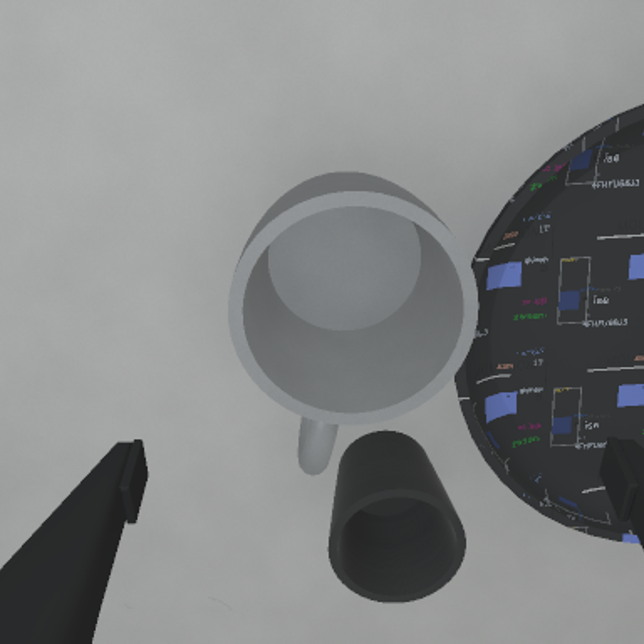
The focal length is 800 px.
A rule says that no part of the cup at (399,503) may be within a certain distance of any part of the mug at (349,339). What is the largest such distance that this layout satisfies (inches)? 0.6
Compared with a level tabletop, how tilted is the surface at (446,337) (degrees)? 88
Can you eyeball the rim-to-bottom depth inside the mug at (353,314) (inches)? 2.2
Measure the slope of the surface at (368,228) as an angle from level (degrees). 0
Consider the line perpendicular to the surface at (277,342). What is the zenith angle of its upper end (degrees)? 85
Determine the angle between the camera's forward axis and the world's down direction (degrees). 22
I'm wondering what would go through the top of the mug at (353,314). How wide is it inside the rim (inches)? 2.6
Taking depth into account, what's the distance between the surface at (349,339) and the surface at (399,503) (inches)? 3.1
